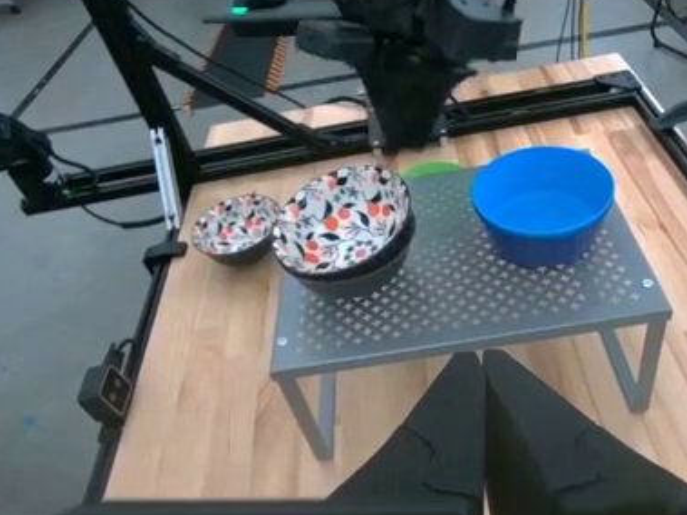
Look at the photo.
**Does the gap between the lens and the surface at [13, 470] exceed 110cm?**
Yes.

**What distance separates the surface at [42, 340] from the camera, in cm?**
206.2cm.

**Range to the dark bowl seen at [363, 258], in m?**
0.456m.

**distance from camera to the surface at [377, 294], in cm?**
50.6cm.

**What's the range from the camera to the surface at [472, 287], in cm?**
48.9cm.

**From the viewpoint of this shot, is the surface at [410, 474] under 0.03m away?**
No.

